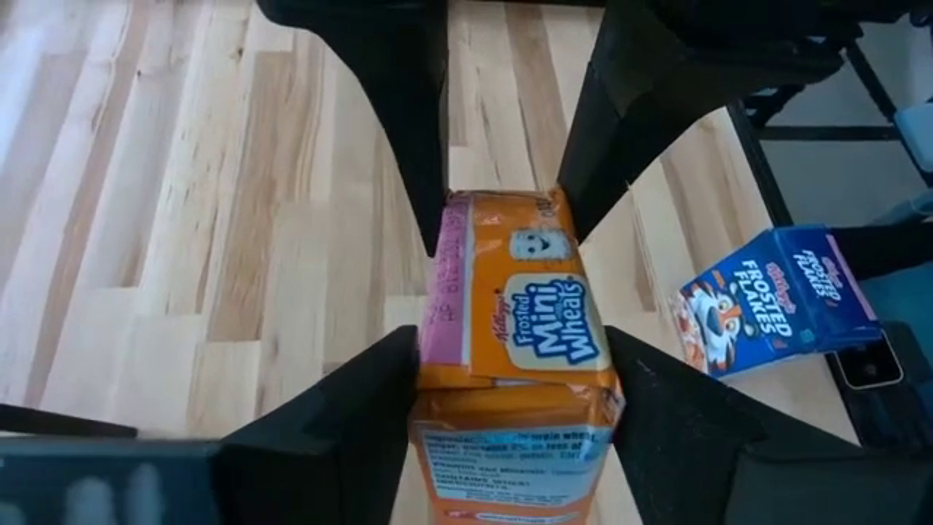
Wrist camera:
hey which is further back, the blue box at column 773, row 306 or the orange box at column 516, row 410 the blue box
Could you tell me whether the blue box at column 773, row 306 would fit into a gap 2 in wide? no
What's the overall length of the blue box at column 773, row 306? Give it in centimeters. 12.5 cm
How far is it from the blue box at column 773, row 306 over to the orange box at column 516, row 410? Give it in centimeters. 27.0 cm
